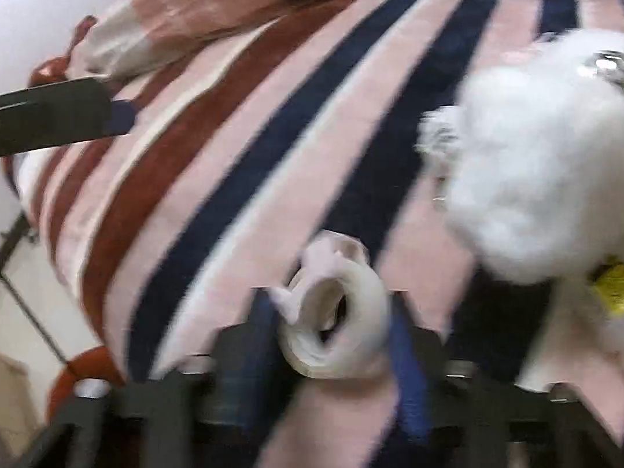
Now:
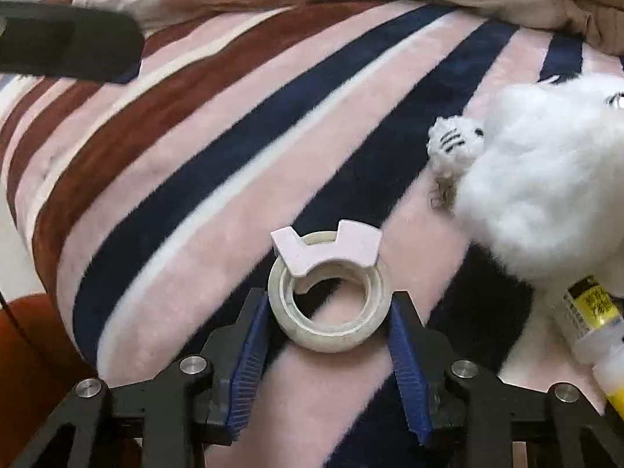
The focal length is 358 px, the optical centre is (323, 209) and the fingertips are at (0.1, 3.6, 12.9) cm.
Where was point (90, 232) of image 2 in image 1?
[124, 289]
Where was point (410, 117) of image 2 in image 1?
[407, 113]
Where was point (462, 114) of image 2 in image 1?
[453, 102]
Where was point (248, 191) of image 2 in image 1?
[256, 227]
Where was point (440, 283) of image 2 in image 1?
[454, 286]
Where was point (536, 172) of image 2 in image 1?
[512, 172]
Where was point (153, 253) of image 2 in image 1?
[178, 301]
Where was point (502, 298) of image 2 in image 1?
[517, 294]
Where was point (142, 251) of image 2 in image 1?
[169, 301]
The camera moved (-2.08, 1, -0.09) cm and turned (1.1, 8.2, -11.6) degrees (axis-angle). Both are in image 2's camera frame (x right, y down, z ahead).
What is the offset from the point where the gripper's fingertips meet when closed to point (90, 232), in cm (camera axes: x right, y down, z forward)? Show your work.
In image 1: (124, 289)
Lens distortion: too large to triangulate
Depth by eye ≈ 15.8 cm
Right of the camera ≈ -12.2 cm
Down from the camera ≈ 1.2 cm
From the fingertips = (right, down, depth) − fingertips = (-12.2, 1.2, 15.8) − (0.1, 3.6, 12.9) = (-12.3, -2.4, 2.9) cm
Is that point where the fingertips would close? no
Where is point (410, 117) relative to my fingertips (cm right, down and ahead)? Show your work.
In image 1: (407, 113)
Lens distortion: small
Corrected for the turn = (407, 113) rotated by (-1.1, -8.2, 11.6) degrees = (371, 136)
Parallax in x = 371 − 410 = -39 px
Pixels from centre = 371 − 323 = 48 px
Depth = (focal length × move right − pixels from centre × move ahead) / parallax = (358 × (-2.08) − 48 × (-0.09)) / (-39) = (-744.64 − (-4.32)) / (-39) = -740.32 / (-39) = 19.0 cm
Right of the camera ≈ 4.8 cm
Down from the camera ≈ -5.1 cm
From the fingertips = (right, down, depth) − fingertips = (4.8, -5.1, 19.0) − (0.1, 3.6, 12.9) = (4.7, -8.7, 6.1) cm
Is that point where the fingertips would close? no
